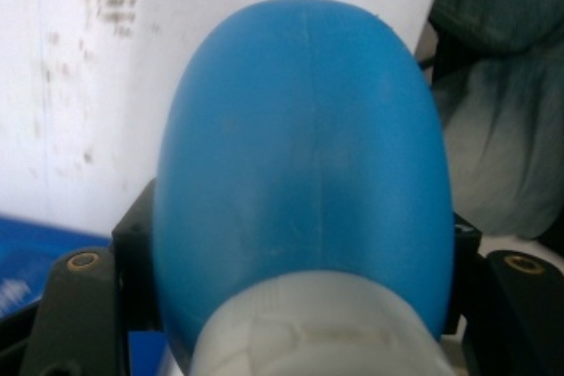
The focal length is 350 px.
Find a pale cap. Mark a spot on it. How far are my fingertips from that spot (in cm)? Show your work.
Where the fingertips would meet: at (273, 207), depth ≈ 11.4 cm
Pale cap: at (321, 335), depth ≈ 5.0 cm
Forward = object depth - fingertip depth = 5.0 - 11.4 = -6.4 cm
Right of the fingertips ≈ 0.2 cm
Down from the fingertips ≈ 1.4 cm
Distance = √(forward² + right² + down²) = √((-6.4)² + 0.2² + 1.4²) = 6.6 cm
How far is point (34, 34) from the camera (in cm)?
27.8
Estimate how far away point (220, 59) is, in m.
0.08
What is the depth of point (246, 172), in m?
0.07
